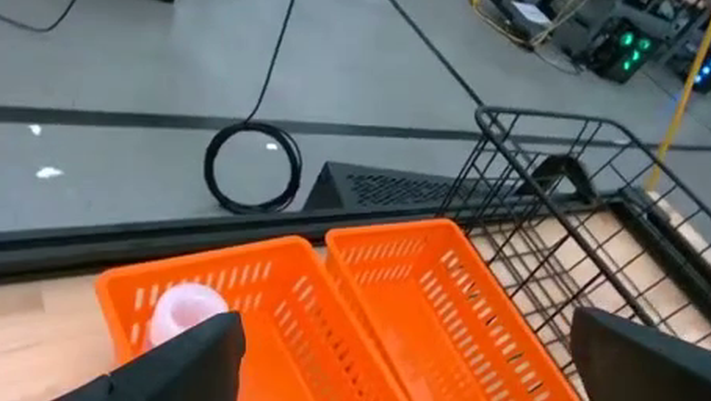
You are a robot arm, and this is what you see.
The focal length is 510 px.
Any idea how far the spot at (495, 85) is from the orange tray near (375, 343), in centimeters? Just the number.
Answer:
308.1
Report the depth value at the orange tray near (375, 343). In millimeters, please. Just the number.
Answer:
276
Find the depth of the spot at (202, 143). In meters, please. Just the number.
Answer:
1.707
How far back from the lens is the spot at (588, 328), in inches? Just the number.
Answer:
3.8
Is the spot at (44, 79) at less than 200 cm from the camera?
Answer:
Yes.
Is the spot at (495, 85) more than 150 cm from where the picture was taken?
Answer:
Yes.
